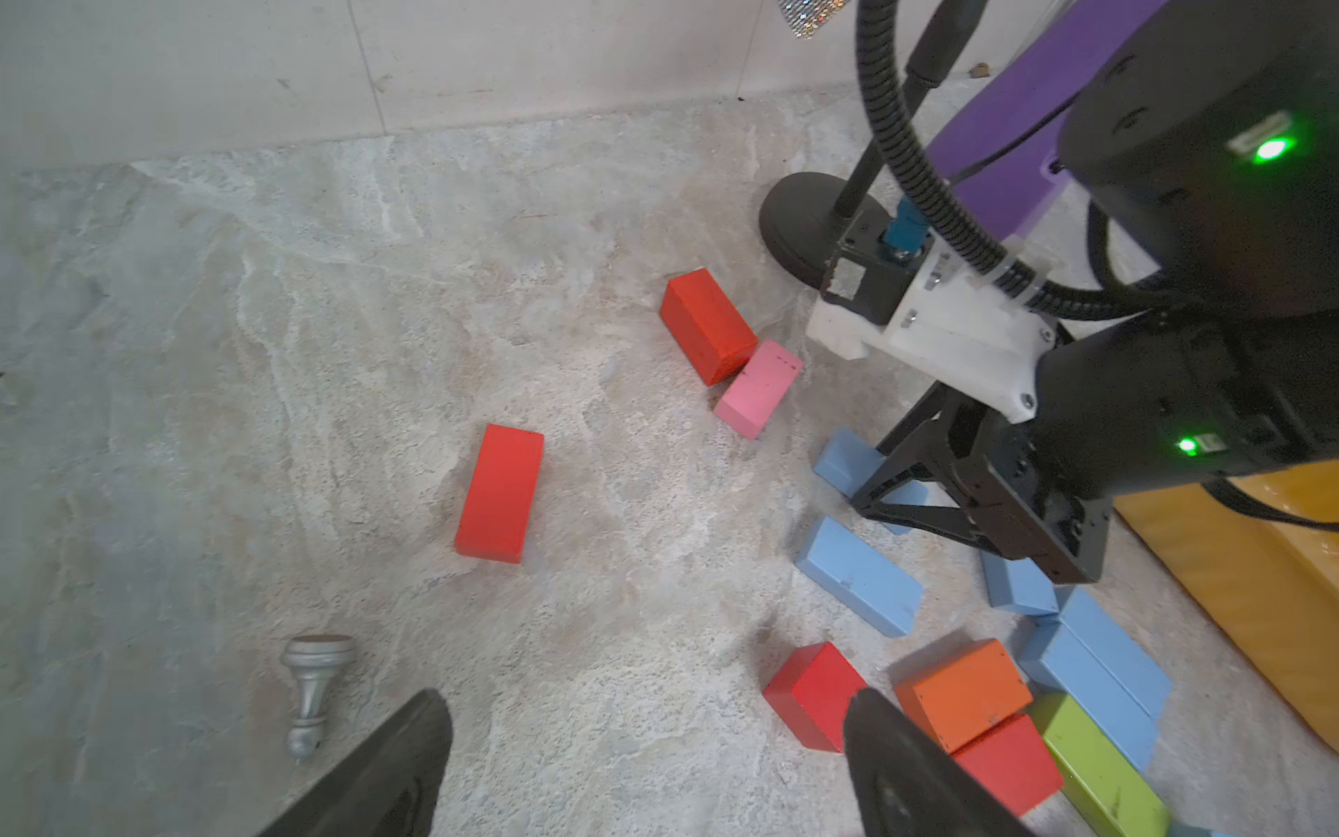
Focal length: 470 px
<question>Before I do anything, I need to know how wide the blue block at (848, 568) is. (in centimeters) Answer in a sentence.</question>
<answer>Measured across, the blue block at (848, 568) comes to 3.1 centimeters.</answer>
